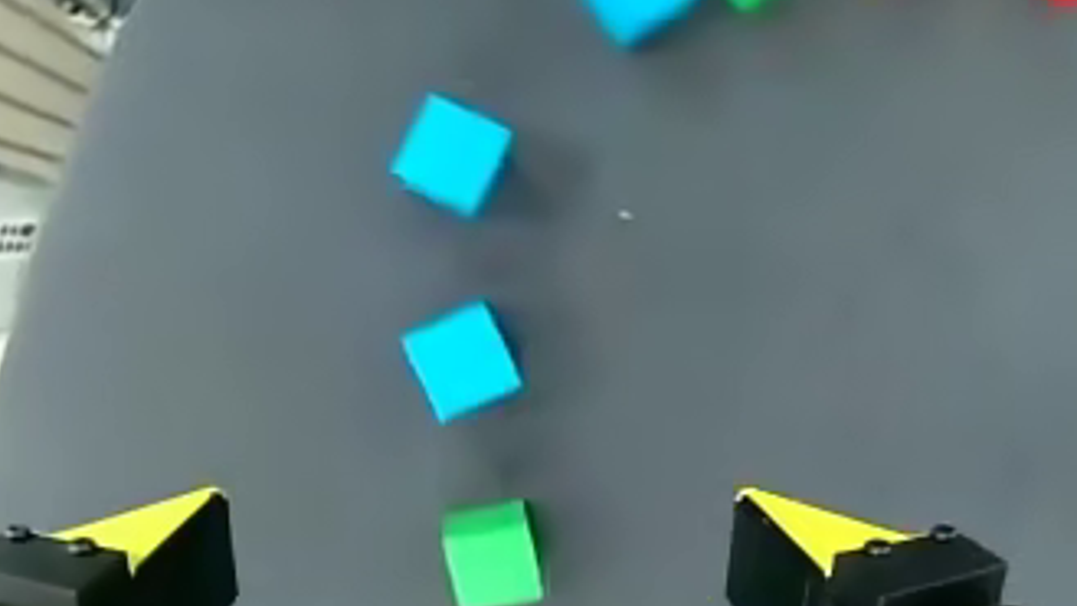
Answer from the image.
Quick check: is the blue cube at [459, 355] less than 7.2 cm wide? Yes.
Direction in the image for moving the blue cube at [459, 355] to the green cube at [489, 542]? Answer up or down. Down.
